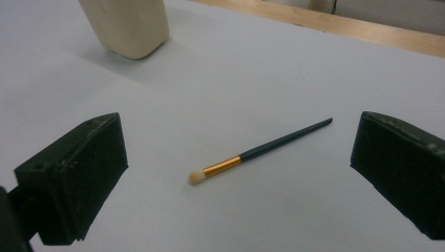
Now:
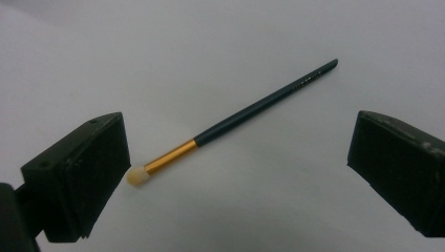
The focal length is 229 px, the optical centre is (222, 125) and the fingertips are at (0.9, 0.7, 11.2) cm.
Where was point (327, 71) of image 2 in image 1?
[326, 124]
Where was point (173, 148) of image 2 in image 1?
[224, 160]
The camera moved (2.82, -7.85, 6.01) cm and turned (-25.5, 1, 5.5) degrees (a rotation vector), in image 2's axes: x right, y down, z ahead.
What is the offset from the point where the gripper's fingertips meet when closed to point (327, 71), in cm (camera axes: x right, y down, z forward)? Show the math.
Match in image 1: (326, 124)
Lens distortion: small
With the camera's turn undone = (326, 124) rotated by (25.5, -1, -5.5) degrees = (327, 4)
Shift in y = 4 - 71 = -67 px
Pixels from centre = 4 - 125 = -121 px
Depth = (focal length * move down - pixels from centre * move ahead) / shift = (229 * (-7.85) - (-121) * 6.01) / (-67) = (-1797.65 - (-727.21)) / (-67) = -1070.44 / (-67) = 16.0 cm
Right of the camera = (x - centre x) * depth / focal length = (327 - 222) * 16.0 / 229 = 7.3 cm
Down from the camera = (y - centre y) * depth / focal length = (71 - 125) * 16.0 / 229 = -3.8 cm
From the fingertips = (right, down, depth) - fingertips = (7.3, -3.8, 16.0) - (0.9, 0.7, 11.2) = (6.4, -4.5, 4.8) cm
If I closed now, would that point be between the fingertips? no
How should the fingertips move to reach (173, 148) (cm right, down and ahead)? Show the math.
Match in image 1: (224, 160)
Lens distortion: small
With the camera's turn undone = (224, 160) rotated by (25.5, -1, -5.5) degrees = (218, 56)
Shift in y = 56 - 148 = -92 px
Pixels from centre = 56 - 125 = -69 px
Depth = (focal length * move down - pixels from centre * move ahead) / shift = (229 * (-7.85) - (-69) * 6.01) / (-92) = (-1797.65 - (-414.69)) / (-92) = -1382.96 / (-92) = 15.0 cm
Right of the camera = (x - centre x) * depth / focal length = (173 - 222) * 15.0 / 229 = -3.2 cm
Down from the camera = (y - centre y) * depth / focal length = (148 - 125) * 15.0 / 229 = 1.5 cm
From the fingertips = (right, down, depth) - fingertips = (-3.2, 1.5, 15.0) - (0.9, 0.7, 11.2) = (-4.1, 0.8, 3.8) cm
If I closed now, would that point be between the fingertips? no
